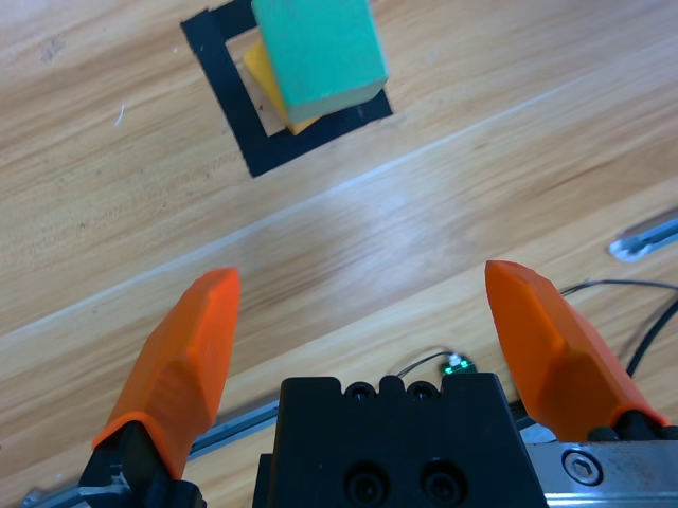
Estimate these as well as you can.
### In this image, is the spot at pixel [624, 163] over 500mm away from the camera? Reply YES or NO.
NO

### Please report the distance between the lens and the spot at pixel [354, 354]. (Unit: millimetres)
299mm

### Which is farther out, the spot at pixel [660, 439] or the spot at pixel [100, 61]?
The spot at pixel [100, 61]

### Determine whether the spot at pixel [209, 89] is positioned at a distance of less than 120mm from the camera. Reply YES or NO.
NO

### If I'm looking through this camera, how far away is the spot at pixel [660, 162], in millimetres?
294mm

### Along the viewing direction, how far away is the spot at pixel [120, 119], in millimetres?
260mm

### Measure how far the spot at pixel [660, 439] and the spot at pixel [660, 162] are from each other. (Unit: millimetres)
293mm

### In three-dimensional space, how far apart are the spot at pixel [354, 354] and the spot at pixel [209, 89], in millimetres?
202mm

